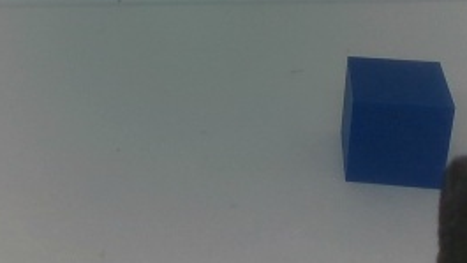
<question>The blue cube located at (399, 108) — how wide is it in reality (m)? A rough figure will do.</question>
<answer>0.05</answer>
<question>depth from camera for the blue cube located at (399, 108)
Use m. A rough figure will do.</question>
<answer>0.41</answer>
